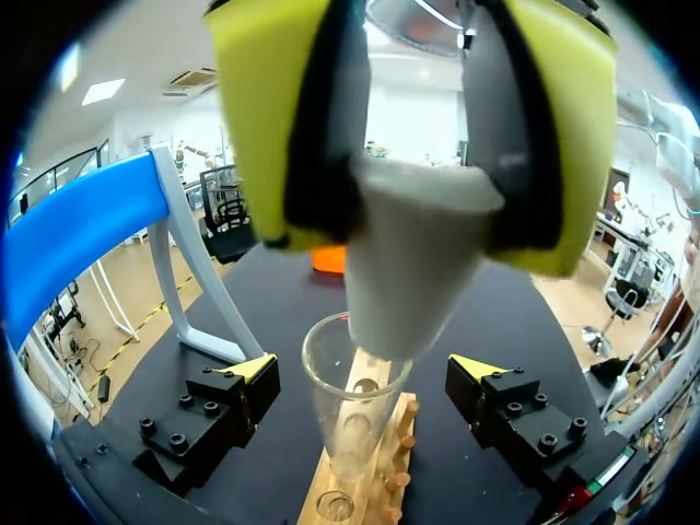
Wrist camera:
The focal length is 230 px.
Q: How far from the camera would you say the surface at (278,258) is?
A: Approximately 49.9 cm
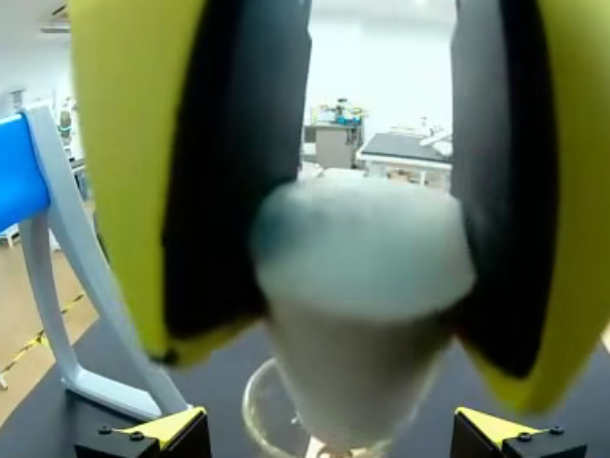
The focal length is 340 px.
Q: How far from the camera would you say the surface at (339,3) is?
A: Approximately 397.3 cm
